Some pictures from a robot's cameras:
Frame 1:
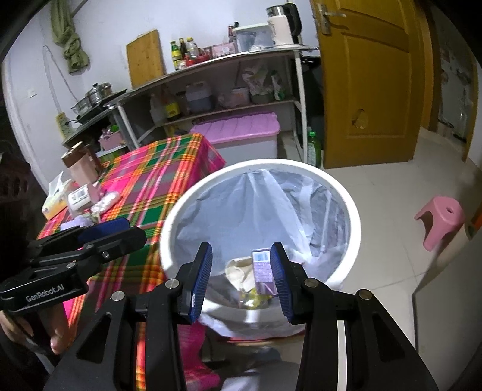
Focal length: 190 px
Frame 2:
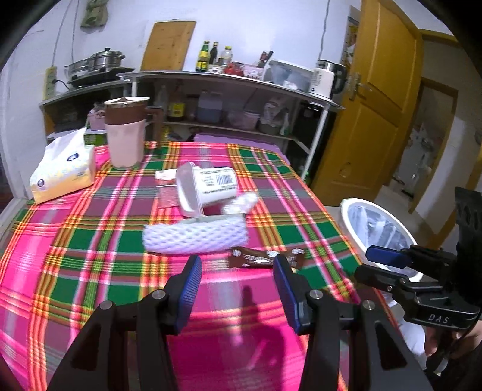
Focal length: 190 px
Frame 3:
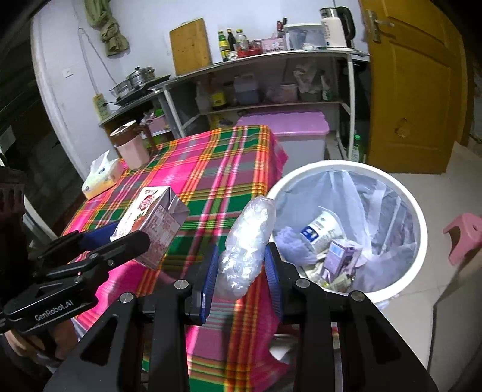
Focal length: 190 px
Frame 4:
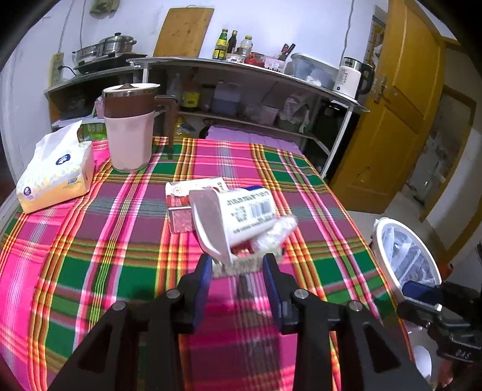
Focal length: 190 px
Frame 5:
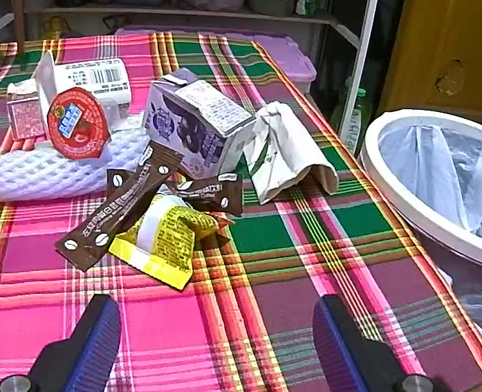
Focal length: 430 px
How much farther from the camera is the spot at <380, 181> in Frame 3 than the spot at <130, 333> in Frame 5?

4.9 cm

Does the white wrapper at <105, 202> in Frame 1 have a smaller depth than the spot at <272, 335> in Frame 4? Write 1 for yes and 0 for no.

0

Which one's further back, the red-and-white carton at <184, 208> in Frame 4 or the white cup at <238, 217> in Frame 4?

the red-and-white carton

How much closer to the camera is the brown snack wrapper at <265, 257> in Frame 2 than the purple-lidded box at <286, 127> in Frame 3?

69.5 cm

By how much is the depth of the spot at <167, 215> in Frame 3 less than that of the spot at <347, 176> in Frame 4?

86.3 cm

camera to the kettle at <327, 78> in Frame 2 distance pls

68.8 cm

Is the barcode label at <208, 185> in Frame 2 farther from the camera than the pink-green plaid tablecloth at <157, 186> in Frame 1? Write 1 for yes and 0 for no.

0

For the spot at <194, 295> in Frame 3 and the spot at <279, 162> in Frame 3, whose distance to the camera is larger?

the spot at <279, 162> in Frame 3

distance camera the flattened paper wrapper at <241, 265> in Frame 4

16.4 cm

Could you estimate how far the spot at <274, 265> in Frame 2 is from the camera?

11.4 cm

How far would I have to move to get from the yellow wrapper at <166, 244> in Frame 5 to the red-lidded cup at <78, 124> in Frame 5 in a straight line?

9.6 cm

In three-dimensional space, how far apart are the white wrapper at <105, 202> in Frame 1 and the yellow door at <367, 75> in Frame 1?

119.6 cm

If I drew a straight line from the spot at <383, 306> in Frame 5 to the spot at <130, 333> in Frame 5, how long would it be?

13.9 cm

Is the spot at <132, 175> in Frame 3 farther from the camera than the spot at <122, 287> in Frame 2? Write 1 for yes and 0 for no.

1

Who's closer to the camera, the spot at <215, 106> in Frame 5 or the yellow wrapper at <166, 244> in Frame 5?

the yellow wrapper at <166, 244> in Frame 5

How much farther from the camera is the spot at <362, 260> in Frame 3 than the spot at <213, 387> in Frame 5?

11.1 cm

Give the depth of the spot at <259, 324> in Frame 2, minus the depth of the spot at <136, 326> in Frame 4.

8.8 cm

